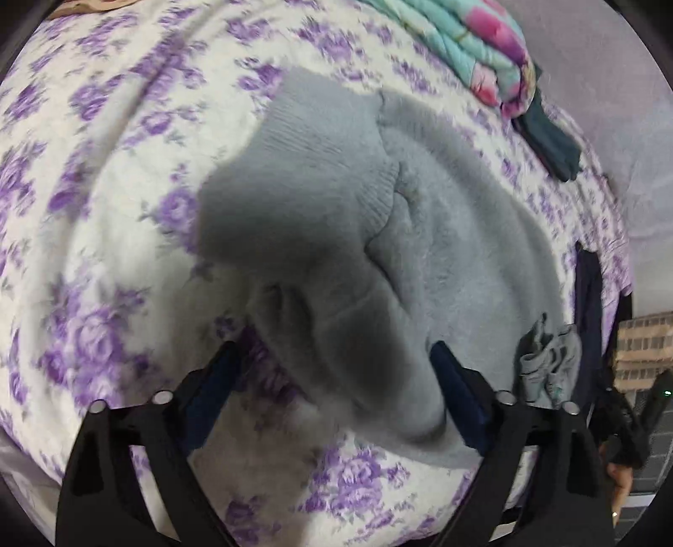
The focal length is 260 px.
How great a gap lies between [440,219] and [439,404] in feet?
0.303

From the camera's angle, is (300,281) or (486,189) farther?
(486,189)

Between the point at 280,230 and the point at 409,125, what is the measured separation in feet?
0.362

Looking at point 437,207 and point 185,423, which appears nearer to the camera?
point 185,423

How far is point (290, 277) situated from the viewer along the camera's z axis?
91 mm

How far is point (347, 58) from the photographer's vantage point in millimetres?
154

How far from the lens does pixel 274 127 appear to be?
0.098 metres

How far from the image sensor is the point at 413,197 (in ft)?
0.384

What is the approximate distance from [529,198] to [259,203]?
1.041 ft

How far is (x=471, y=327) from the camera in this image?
14.0cm

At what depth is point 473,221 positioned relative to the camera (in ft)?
0.477

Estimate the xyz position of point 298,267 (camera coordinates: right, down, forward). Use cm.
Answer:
(-1.3, -0.4, 9.0)

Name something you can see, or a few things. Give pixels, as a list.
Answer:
- brick wall (644, 345)
- small grey garment (547, 366)
- floral bedsheet (105, 236)

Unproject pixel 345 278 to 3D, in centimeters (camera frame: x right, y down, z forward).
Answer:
(0.3, 0.0, 8.7)

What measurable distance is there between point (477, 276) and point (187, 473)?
16.6 cm

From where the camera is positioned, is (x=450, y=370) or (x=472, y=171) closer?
(x=450, y=370)

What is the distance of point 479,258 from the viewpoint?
14.5cm

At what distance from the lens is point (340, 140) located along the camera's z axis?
4.18 inches
